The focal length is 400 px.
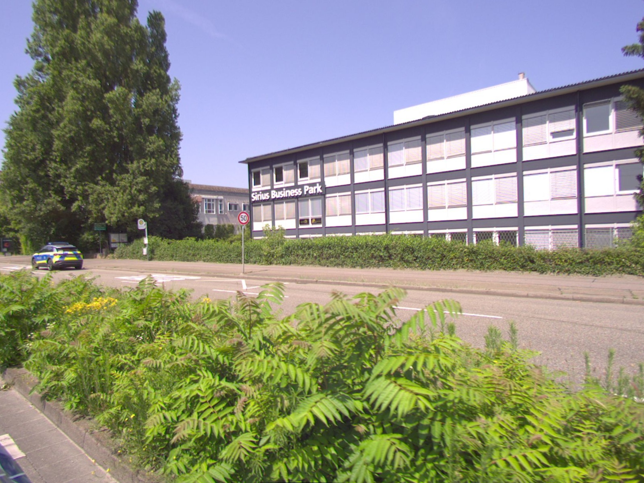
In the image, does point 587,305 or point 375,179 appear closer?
point 587,305

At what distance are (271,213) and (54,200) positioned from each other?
1952cm

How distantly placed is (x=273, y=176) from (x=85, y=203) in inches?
679

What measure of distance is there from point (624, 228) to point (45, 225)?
145ft

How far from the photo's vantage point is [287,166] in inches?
1552

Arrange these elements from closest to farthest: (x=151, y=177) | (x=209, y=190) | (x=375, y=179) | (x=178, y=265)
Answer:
(x=178, y=265)
(x=375, y=179)
(x=151, y=177)
(x=209, y=190)

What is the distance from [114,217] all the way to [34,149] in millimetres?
10723

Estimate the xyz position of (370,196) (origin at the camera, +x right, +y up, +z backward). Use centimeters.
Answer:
(404, 369, -3386)

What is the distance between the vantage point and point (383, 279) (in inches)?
578

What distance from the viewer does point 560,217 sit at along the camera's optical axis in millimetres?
25616

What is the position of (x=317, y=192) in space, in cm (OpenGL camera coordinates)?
(-40, 436, -3670)

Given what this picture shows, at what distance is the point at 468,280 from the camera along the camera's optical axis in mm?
13735

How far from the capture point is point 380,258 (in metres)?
18.7

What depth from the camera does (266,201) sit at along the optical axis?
4099cm

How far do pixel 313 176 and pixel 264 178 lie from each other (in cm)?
662

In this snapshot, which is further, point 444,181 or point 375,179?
point 375,179

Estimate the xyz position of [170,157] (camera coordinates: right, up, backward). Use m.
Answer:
(-14.56, 7.79, -37.86)

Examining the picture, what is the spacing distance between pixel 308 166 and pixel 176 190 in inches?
572

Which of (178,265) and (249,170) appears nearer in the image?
(178,265)

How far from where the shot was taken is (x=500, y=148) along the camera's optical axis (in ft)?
90.5

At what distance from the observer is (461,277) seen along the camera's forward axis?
564 inches

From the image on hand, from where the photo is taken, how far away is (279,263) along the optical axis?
877 inches

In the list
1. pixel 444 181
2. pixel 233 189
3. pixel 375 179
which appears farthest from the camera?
pixel 233 189
